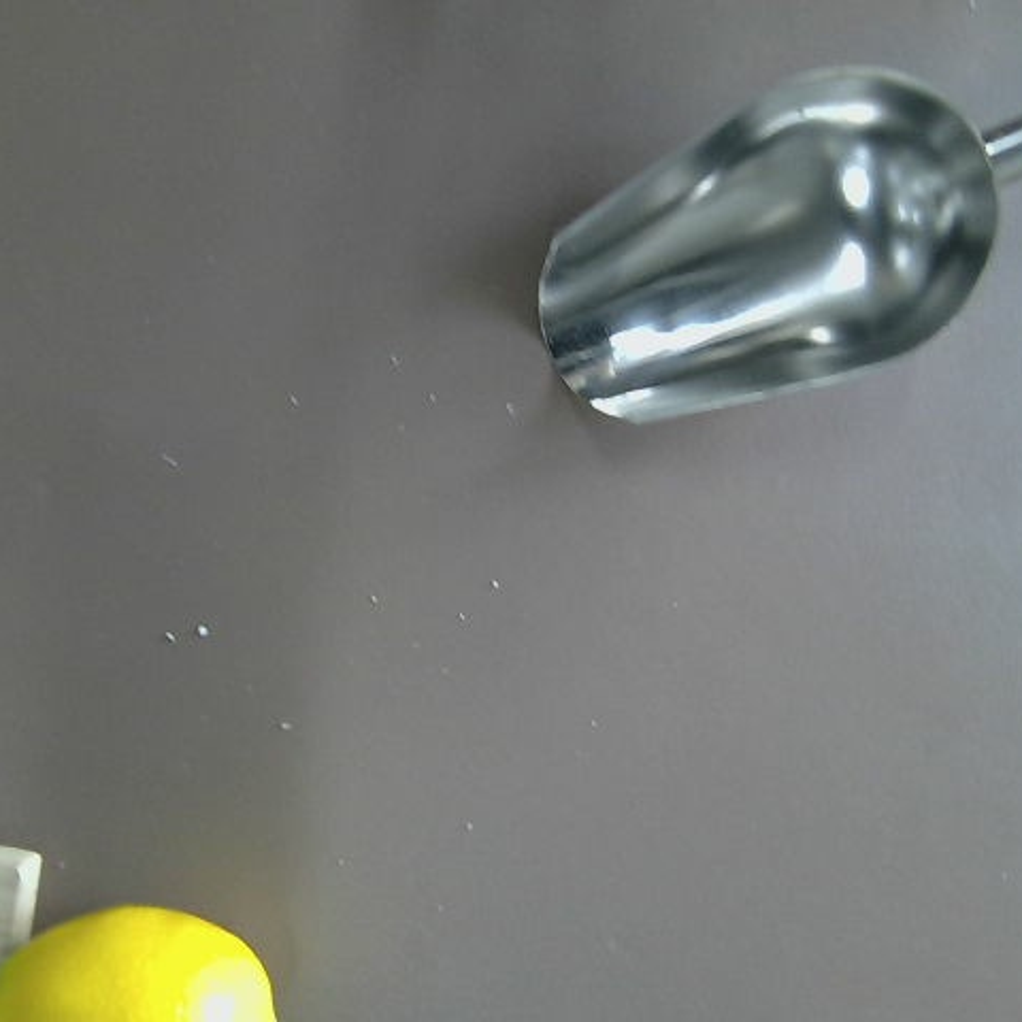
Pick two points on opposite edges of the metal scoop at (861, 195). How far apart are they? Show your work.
True size ≈ 9.4 cm
Opposite edges: (789, 81), (945, 326)
Size in the image = √((945 − 789)² + (326 − 81)²) = 290 px
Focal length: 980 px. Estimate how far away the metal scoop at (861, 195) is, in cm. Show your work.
Depth = focal length × true size ÷ size in the image = 980 × 9.4 ÷ 290 = 31.8 cm
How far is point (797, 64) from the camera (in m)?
0.36
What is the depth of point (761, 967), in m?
0.36
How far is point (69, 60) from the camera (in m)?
0.34
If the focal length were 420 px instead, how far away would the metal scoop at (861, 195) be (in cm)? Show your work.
Depth = focal length × true size ÷ size in the image = 420 × 9.4 ÷ 290 = 13.6 cm
